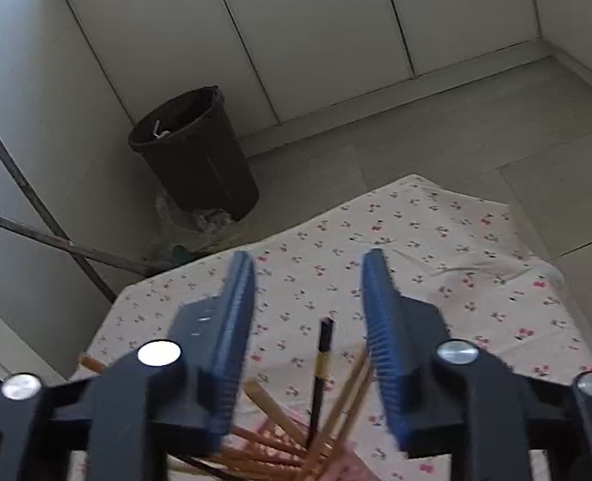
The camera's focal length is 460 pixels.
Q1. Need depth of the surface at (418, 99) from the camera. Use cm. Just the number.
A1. 125.2

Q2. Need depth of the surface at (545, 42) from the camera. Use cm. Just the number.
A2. 110.8

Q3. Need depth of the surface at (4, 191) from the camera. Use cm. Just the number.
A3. 72.3

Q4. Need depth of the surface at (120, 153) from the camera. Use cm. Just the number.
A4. 115.2

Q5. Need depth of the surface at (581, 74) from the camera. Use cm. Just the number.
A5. 102.5

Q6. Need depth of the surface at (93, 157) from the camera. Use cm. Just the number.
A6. 103.2

